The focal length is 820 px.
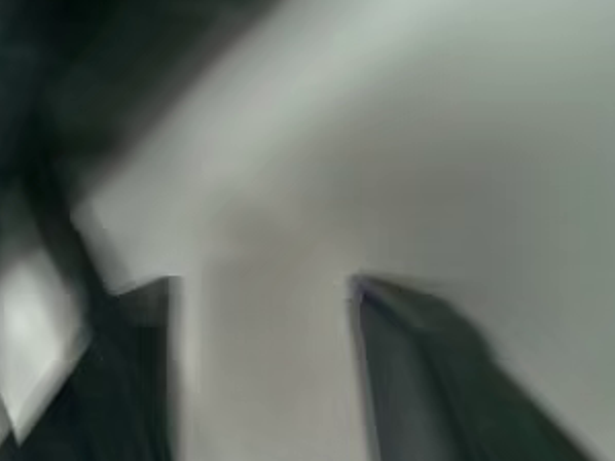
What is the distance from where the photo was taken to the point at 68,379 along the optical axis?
8.1cm

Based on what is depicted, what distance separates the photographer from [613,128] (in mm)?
91

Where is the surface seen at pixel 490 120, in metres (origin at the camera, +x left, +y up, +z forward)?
(-0.021, 0.012, 0.096)

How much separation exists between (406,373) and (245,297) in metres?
0.030

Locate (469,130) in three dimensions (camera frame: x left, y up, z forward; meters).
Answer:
(-0.018, 0.011, 0.097)

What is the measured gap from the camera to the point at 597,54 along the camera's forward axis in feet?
0.301

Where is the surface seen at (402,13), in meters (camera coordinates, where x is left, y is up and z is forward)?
(-0.011, 0.026, 0.102)

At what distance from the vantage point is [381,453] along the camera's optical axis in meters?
0.092

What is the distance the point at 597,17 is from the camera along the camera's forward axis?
9.2cm

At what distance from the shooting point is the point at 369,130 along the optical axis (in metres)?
0.103

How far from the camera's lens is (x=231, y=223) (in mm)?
112

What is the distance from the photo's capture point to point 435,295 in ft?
0.339

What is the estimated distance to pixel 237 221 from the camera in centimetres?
11.2

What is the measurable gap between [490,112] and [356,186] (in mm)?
18
